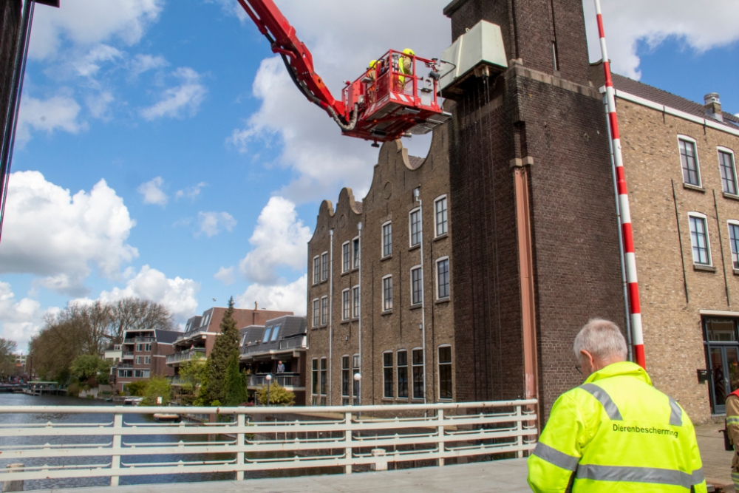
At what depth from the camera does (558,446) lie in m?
2.40

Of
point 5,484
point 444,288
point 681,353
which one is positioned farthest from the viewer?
point 444,288

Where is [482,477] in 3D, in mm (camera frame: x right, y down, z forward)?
(1568, 3207, 8117)

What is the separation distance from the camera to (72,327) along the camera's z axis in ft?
249

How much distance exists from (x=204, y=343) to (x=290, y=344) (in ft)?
90.6

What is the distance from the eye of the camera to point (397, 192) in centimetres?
2373

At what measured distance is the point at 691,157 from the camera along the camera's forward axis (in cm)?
1877

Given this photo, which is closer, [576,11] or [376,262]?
[576,11]

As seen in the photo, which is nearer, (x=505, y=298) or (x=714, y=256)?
(x=505, y=298)

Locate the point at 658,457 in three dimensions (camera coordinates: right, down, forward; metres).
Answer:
(1.21, 0.89, 2.45)

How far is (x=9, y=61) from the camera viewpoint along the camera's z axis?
8703mm

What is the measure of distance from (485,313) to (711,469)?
6.97m

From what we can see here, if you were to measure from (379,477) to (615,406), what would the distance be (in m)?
6.03

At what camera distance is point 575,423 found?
2.40m

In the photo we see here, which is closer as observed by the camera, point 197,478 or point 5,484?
point 5,484

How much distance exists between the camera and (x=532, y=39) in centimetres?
1625

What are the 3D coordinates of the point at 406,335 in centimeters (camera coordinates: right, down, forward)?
(139, 331, 2175)

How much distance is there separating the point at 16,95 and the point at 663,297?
16.3 m

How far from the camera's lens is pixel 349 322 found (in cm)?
2659

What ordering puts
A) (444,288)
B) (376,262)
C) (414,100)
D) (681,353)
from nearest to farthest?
(414,100) → (681,353) → (444,288) → (376,262)

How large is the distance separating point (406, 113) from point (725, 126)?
501 inches

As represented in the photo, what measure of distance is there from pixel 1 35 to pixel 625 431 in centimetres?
899

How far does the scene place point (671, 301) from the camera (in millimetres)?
16844
